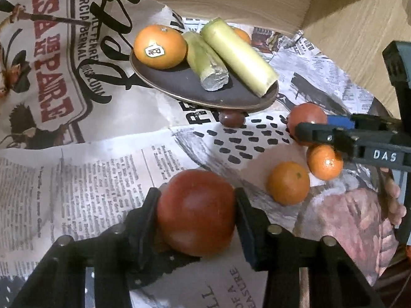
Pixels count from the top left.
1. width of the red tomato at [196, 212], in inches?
1.6
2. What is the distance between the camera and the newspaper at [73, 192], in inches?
4.4
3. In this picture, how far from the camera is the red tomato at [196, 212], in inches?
3.4
